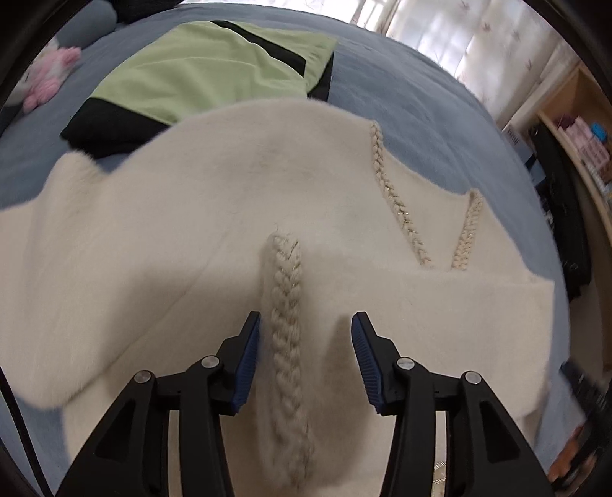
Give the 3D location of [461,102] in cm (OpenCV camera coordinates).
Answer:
(46.6, -46.7, 46.9)

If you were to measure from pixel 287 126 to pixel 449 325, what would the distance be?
0.195m

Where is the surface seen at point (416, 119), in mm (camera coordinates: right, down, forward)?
(175, -219, 295)

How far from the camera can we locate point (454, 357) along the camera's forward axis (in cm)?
14.5

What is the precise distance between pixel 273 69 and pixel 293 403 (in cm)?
27.4

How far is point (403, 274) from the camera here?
157 mm

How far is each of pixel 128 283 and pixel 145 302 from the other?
0.049 ft

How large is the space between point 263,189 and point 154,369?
12.1cm

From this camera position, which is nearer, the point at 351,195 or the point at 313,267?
the point at 313,267

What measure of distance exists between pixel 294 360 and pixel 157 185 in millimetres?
130

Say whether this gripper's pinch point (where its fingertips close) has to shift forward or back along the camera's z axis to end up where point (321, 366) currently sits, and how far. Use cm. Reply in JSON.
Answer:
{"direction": "back", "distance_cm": 1.9}

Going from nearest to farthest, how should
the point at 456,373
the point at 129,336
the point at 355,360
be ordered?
the point at 129,336 < the point at 355,360 < the point at 456,373

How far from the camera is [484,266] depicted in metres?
0.200

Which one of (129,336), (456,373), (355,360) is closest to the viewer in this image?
(129,336)

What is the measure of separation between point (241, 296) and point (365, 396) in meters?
0.087

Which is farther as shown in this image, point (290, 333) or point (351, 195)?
point (351, 195)

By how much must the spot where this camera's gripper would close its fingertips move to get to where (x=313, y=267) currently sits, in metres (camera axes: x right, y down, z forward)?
(0.005, -0.030, 0.000)

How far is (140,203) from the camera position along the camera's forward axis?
116 mm

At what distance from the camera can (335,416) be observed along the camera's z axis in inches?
4.03

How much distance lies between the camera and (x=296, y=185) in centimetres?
15.1

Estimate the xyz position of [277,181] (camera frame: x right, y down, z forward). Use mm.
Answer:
(-18, -50, 146)

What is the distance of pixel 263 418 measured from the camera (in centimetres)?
9.3

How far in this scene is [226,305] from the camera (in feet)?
0.369

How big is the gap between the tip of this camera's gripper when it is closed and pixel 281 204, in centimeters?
7.1

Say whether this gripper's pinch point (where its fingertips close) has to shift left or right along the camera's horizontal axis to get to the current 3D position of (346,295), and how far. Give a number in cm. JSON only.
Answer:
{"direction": "right", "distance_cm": 2.4}

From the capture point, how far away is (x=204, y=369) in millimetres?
66

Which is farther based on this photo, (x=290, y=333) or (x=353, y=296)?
(x=353, y=296)
